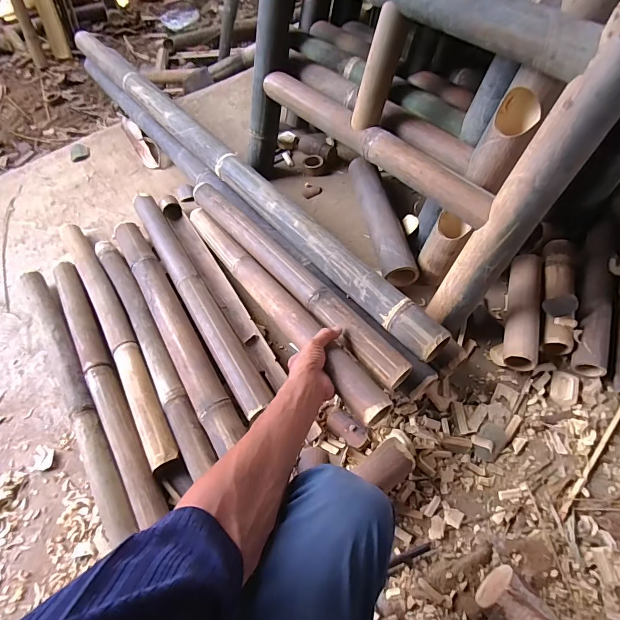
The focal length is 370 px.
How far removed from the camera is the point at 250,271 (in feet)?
2.382

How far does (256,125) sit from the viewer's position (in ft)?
2.924

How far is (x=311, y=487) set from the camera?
398 mm

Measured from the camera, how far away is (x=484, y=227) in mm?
581

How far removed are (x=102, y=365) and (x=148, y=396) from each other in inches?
5.06

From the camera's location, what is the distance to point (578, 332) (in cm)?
66.7

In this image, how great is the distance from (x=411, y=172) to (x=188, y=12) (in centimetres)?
196.4

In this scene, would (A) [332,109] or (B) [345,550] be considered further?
(A) [332,109]

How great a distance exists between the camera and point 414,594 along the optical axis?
1.715 ft

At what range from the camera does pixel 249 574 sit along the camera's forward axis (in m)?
0.327

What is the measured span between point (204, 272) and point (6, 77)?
5.684 ft

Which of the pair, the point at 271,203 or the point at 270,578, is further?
the point at 271,203

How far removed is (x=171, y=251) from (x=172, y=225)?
9.7 cm

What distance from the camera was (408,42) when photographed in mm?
749

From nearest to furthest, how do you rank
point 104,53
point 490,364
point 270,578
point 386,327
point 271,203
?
point 270,578, point 386,327, point 490,364, point 271,203, point 104,53

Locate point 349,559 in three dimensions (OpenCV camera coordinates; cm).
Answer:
(3.6, 23.0, 33.9)

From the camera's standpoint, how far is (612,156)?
69.3 centimetres

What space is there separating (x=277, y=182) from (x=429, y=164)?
49.3 cm

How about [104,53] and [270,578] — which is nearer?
[270,578]

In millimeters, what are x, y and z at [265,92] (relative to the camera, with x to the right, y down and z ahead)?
(-100, -489, 828)

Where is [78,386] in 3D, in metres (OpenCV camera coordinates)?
(-0.422, 0.140, 0.672)

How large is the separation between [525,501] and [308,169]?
2.801 feet

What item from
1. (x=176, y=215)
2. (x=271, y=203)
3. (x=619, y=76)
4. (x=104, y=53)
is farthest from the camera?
(x=104, y=53)
